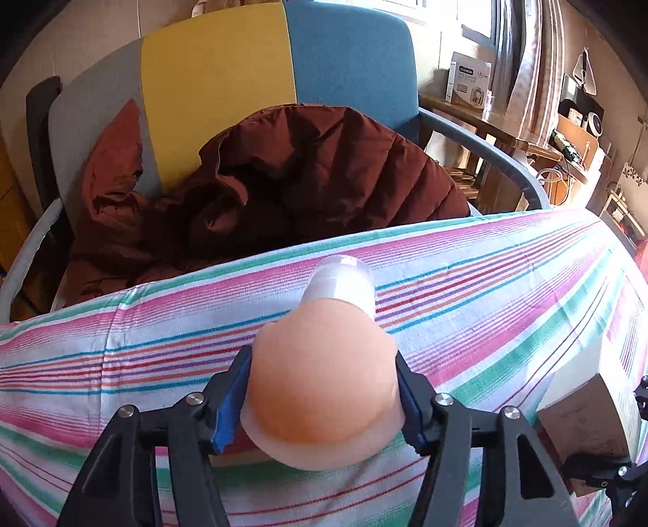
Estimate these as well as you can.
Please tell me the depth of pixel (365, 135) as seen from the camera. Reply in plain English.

Pixel (365, 135) is at a depth of 262 millimetres.

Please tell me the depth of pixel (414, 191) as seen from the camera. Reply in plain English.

Pixel (414, 191) is at a depth of 294 millimetres.

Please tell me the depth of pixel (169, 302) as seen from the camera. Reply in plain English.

Pixel (169, 302) is at a depth of 146 millimetres.

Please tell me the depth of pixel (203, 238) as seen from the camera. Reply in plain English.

Pixel (203, 238) is at a depth of 321 millimetres.

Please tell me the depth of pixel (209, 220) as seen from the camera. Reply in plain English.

Pixel (209, 220) is at a depth of 314 millimetres.

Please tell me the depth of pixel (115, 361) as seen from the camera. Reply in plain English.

Pixel (115, 361) is at a depth of 116 millimetres.

